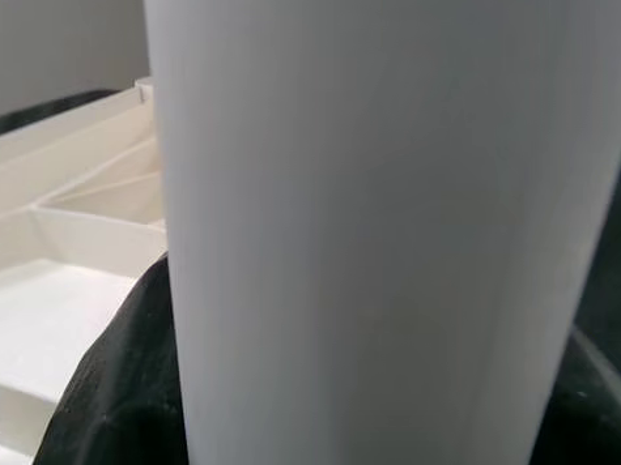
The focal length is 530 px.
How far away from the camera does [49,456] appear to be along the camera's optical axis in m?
0.057

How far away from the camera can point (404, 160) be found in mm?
46

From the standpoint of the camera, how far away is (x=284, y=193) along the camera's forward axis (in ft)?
0.162

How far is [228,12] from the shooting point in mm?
45

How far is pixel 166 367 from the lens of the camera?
2.41 inches

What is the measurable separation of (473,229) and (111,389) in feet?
0.140

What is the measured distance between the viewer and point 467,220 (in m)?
0.050

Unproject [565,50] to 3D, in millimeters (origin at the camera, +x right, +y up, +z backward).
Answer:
(22, 16, -45)

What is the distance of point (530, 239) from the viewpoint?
0.175ft

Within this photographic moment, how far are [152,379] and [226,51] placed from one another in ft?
0.121

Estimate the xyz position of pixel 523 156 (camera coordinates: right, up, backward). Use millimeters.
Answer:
(19, 7, -48)

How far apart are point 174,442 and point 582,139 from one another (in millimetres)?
52

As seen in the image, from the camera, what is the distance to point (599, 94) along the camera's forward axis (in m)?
0.049

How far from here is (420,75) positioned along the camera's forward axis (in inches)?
1.71

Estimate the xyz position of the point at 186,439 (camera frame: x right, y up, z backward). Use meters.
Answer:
(-0.014, -0.023, -0.059)

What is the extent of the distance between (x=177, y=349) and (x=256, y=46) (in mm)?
37
